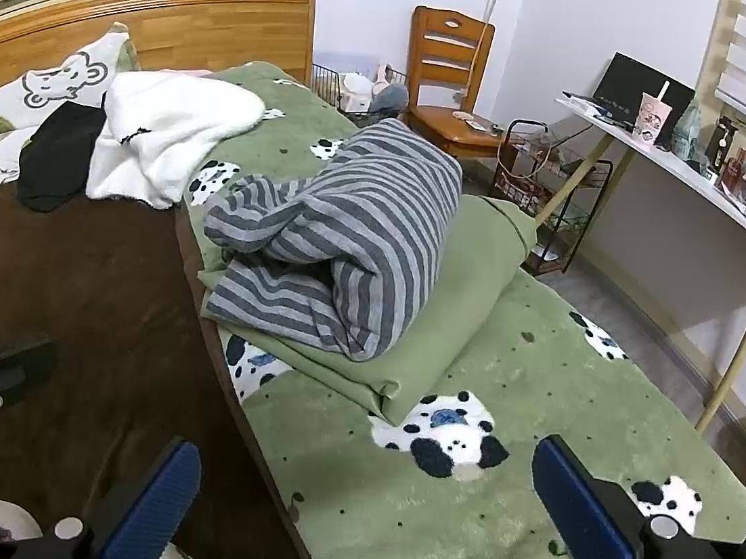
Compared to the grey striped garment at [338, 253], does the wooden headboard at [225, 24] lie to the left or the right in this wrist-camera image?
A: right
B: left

B

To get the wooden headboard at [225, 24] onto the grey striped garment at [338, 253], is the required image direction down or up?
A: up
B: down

B

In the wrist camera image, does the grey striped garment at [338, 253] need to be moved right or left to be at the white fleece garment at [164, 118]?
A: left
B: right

A

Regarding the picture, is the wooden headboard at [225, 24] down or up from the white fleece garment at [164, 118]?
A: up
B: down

A

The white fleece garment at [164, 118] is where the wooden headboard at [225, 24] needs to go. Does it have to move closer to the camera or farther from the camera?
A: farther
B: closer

B

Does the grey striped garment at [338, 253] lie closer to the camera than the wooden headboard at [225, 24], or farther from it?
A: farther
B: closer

B

